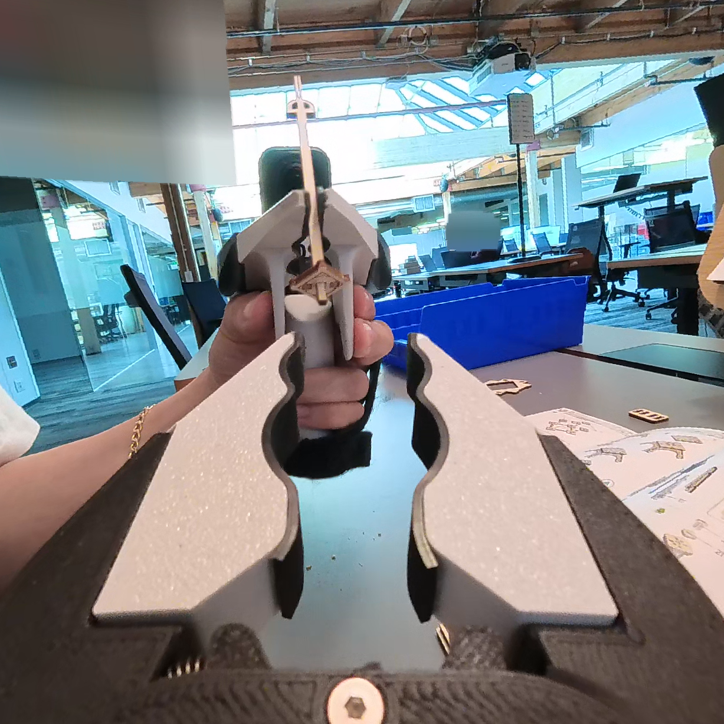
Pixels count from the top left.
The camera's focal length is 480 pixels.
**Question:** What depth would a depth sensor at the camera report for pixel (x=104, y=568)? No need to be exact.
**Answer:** 7 centimetres

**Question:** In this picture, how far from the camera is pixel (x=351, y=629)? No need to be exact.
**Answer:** 22 centimetres

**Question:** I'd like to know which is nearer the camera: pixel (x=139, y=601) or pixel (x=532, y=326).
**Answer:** pixel (x=139, y=601)

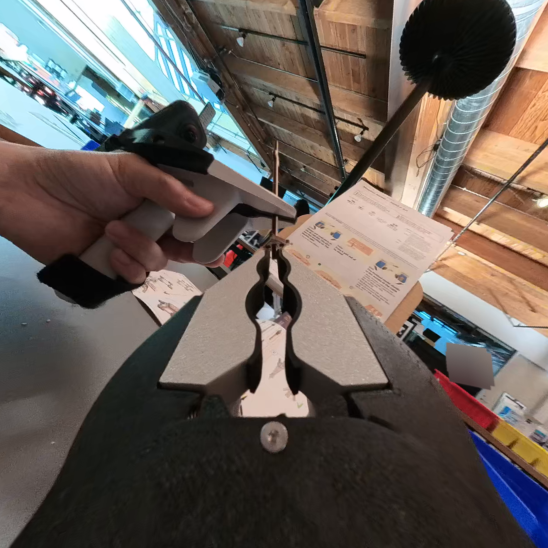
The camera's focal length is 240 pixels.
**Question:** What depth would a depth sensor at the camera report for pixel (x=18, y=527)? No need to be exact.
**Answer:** 10 centimetres

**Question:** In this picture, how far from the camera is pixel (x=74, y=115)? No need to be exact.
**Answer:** 402 centimetres

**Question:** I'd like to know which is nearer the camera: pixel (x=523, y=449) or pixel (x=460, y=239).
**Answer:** pixel (x=523, y=449)

